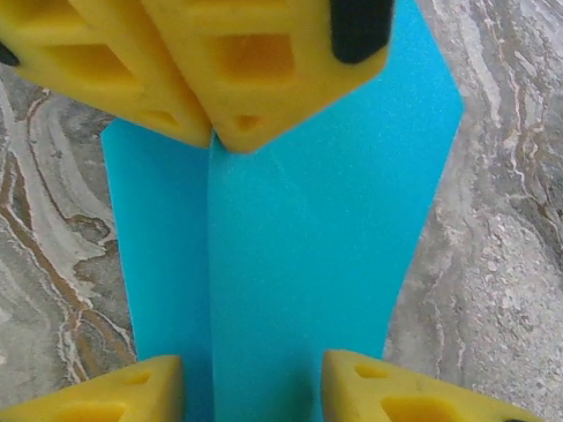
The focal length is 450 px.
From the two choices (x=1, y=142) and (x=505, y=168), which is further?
(x=505, y=168)

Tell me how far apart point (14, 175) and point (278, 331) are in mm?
76

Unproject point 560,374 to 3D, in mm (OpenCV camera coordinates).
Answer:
(92, 54, 156)

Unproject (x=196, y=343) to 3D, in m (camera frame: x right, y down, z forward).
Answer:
(-0.020, 0.030, 0.103)

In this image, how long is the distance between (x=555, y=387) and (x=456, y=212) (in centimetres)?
6.4

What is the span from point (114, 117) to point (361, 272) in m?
0.083

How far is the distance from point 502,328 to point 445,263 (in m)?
0.028

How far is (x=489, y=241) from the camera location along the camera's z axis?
0.169 meters

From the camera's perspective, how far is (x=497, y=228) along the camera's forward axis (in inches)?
6.82

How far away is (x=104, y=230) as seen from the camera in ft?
0.367

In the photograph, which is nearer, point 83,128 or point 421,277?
point 83,128

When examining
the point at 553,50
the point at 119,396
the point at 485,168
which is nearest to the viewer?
the point at 119,396

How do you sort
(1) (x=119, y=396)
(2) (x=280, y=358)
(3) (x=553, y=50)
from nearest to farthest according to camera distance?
(1) (x=119, y=396), (2) (x=280, y=358), (3) (x=553, y=50)

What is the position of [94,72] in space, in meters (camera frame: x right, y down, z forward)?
(-0.027, -0.020, 0.064)

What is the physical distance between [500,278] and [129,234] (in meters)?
0.127

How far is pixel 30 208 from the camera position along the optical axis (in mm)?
107

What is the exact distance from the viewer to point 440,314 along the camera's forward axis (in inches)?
5.72

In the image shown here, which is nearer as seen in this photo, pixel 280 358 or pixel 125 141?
pixel 280 358

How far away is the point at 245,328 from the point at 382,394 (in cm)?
2.9

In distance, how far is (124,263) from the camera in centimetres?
11.0

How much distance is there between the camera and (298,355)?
101mm

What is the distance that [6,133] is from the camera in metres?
0.111

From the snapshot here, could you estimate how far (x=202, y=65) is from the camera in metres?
0.055
